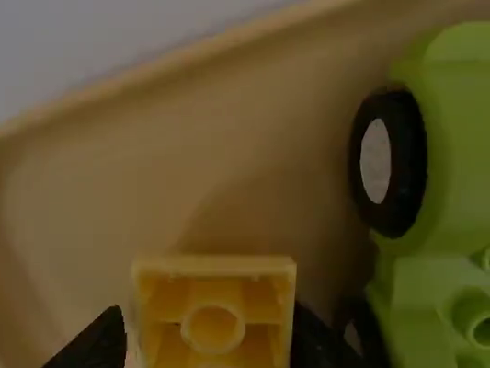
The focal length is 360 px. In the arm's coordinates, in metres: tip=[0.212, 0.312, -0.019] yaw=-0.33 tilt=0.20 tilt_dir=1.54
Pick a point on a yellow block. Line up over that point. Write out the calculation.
Yellow block: pixel (214, 328)
Where the gripper would land: (205, 323)
Gap right in the image: about 0.002 m
Gap up in the image: about 0.009 m
Image right, in the arm's axes = (cos(yaw), sin(yaw)) = (cos(-0.33), sin(-0.33)) = (0.946, -0.324)
Image up, in the arm's axes = (-sin(yaw), cos(yaw)) = (0.324, 0.946)
Move = gap right * image right + gap up * image up = 0.002 * (0.946, -0.324) + 0.009 * (0.324, 0.946) = (0.005, 0.008) m
New position = tip + move = (0.212, 0.312) + (0.005, 0.008) = (0.217, 0.320) m
Distance to move = sqrt(0.005^2 + 0.008^2) = 0.009 m
Lined up before moving (within 0.02 m)? 0.009 < 0.02, so yes
